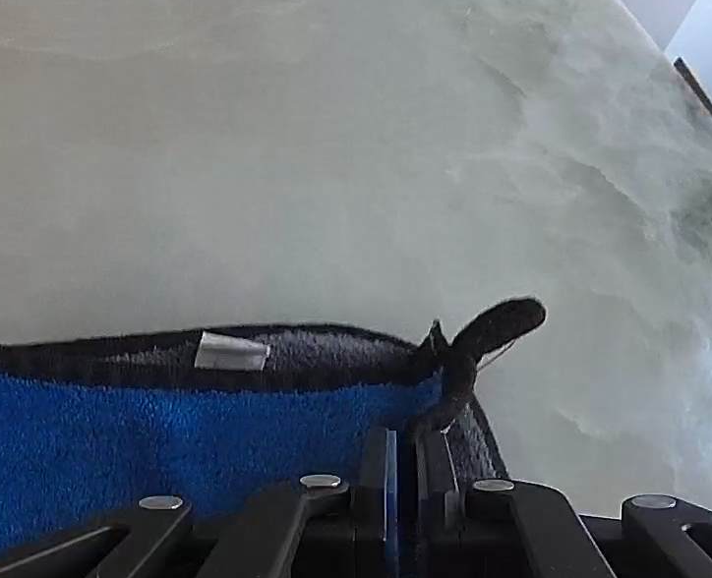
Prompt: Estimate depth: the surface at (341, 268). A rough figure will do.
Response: Estimated at 25 centimeters.

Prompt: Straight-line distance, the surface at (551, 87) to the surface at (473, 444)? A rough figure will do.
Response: Best guess: 22 centimeters.

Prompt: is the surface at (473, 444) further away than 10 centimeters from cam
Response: yes

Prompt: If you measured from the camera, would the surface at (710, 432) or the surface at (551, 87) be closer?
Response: Pretty sure it's the surface at (710, 432).

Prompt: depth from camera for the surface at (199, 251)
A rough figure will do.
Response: 24 centimeters from the camera.

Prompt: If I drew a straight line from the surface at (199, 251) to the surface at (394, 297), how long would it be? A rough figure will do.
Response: 7 centimeters

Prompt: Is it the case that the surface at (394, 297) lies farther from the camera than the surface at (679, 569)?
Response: yes

